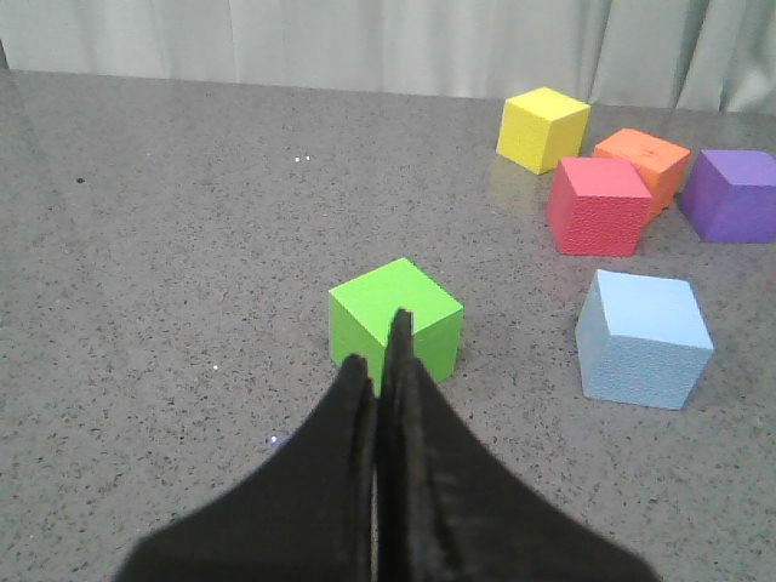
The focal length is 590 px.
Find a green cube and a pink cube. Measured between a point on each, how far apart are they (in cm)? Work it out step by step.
Green cube: at (365, 303), depth ≈ 35.7 cm
Pink cube: at (599, 203), depth ≈ 46.7 cm
Gap in the image plane ≈ 19.3 cm
Depth gap = 46.7 - 35.7 = 11.0 cm
Straight-line distance = √(gap in the image plane² + depth gap²) = √(19.3² + 11.0²) = 22.2 cm
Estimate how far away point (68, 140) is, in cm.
61.8
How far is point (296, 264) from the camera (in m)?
0.477
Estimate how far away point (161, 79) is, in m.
0.747
